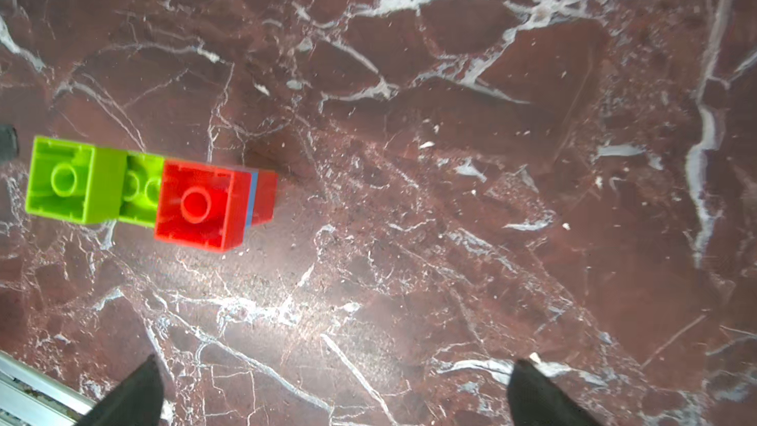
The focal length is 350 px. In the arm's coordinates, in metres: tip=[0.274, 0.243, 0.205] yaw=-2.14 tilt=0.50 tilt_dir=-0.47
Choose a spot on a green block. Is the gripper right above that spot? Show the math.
Green block: at (146, 192)
Going straight down, the gripper lands at: (348, 254)
Error right in the picture ≈ -0.093 m
Error up in the picture ≈ 0.047 m
Picture right, in the arm's axes = (cos(yaw), sin(yaw)) = (cos(-2.14), sin(-2.14)) = (-0.539, -0.842)
Picture up, in the arm's axes = (-sin(yaw), cos(yaw)) = (0.842, -0.539)
Move = error right × picture right + error up × picture up = -0.093 × (-0.539, -0.842) + 0.047 × (0.842, -0.539) = (0.090, 0.053) m
Goal = tip + move = (0.274, 0.243) + (0.090, 0.053) = (0.364, 0.296) m
Length of the move = √(0.090² + 0.053²) = 0.104 m
Lined up (within 0.02 m)? 0.104 ≥ 0.02, so no
